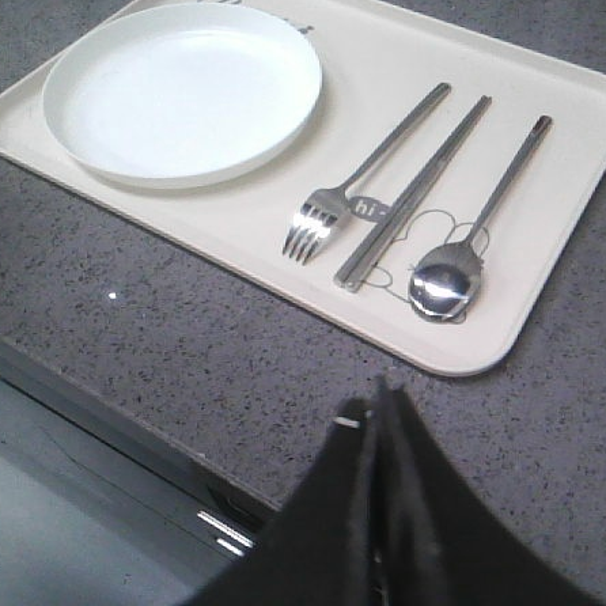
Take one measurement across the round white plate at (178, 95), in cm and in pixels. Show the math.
Physical span: about 18.2 cm
Opposite edges: (44, 95), (317, 95)
Span in pixels = 317 - 44 = 273 px
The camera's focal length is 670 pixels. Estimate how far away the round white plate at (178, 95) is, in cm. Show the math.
Depth = focal length * physical span / span in pixels = 670 * 18.2 / 273 = 44.7 cm
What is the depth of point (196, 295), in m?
0.376
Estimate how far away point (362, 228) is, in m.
0.402
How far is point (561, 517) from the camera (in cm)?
30.3
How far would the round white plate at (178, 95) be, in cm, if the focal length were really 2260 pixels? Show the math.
Depth = focal length * physical span / span in pixels = 2260 * 18.2 / 273 = 150.7 cm
